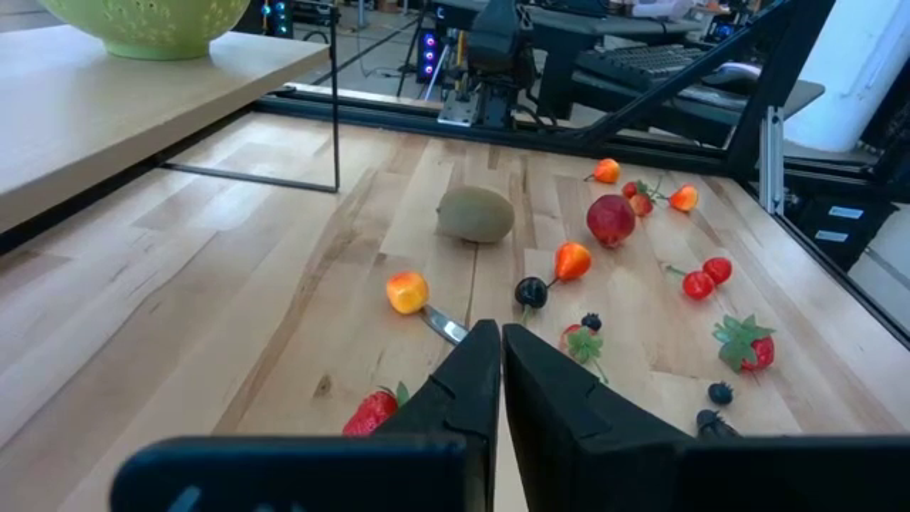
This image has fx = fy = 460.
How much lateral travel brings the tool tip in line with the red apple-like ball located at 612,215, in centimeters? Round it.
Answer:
Approximately 14 centimeters to the right.
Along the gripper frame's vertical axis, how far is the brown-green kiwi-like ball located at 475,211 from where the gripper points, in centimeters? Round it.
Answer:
The gripper should go 5 centimeters down.
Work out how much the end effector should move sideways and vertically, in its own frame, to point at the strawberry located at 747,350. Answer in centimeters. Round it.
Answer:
Aligning the claw with the strawberry located at 747,350 in the gripper's frame takes 19 centimeters to the right and 12 centimeters down.
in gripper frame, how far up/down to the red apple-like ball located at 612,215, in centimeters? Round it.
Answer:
It's 6 centimeters down.
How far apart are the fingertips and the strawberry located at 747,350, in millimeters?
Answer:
roughly 294 millimeters
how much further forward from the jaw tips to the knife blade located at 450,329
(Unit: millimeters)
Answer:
Estimated 198 millimeters.
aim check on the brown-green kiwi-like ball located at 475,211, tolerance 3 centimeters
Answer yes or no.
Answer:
No.
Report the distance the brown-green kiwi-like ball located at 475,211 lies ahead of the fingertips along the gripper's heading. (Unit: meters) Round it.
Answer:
0.31 meters from the fingertips.
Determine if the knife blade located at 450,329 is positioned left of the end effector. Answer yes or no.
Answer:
Yes.
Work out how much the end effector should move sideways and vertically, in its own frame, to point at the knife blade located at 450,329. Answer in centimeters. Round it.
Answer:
It's 2 centimeters to the left and 10 centimeters down in the gripper's frame.
